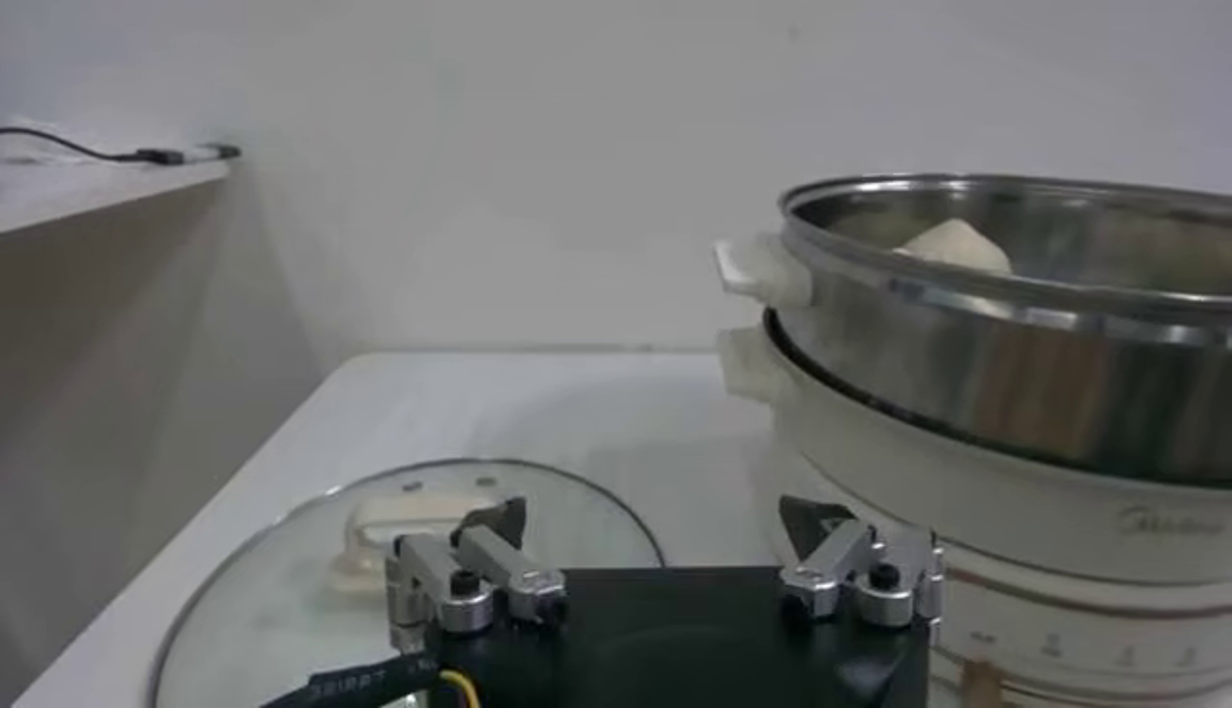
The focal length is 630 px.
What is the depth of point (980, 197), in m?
0.444
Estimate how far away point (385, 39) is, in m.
0.583
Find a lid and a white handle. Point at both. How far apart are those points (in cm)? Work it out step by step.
Lid: pixel (280, 620), depth: about 35.9 cm
White handle: pixel (763, 274), depth: about 32.8 cm
Gap in the image plane: about 33.1 cm
Depth gap = 35.9 - 32.8 = 3.1 cm
Distance = sqrt(gap in the image plane^2 + depth gap^2) = sqrt(33.1^2 + 3.1^2) = 33.2 cm
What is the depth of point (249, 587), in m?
0.380
